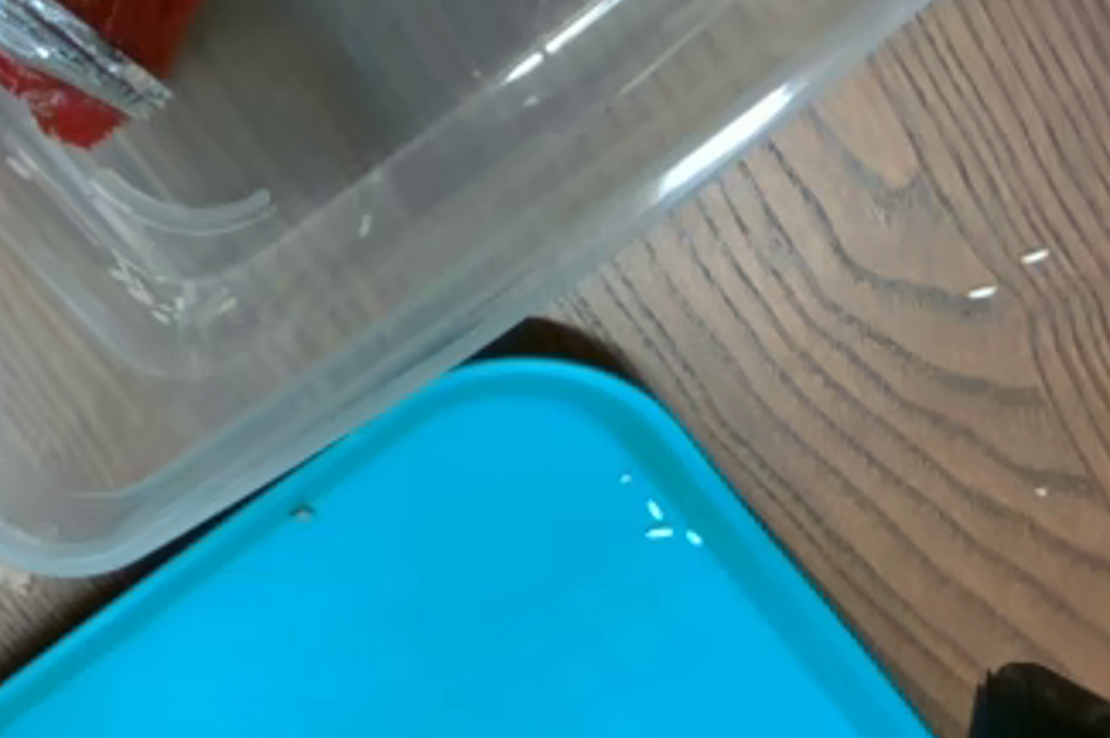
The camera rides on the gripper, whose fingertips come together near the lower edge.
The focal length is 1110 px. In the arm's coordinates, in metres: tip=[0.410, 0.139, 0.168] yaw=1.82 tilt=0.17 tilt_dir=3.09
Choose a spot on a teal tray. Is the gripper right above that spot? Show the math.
Teal tray: pixel (483, 698)
Going straight down, the gripper lands at: (406, 243)
Gap right in the picture ≈ 0.021 m
Gap up in the picture ≈ -0.126 m
Picture right, in the arm's axes = (cos(yaw), sin(yaw)) = (cos(1.82), sin(1.82)) = (-0.247, 0.969)
Picture up, in the arm's axes = (-sin(yaw), cos(yaw)) = (-0.969, -0.247)
Move = gap right · picture right + gap up · picture up = 0.021 · (-0.247, 0.969) + (-0.126) · (-0.969, -0.247) = (0.117, 0.051) m
Goal = tip + move = (0.410, 0.139) + (0.117, 0.051) = (0.527, 0.190) m
Distance to move = √(0.117² + 0.051²) = 0.128 m
Lined up (within 0.02 m)? 0.128 ≥ 0.02, so no
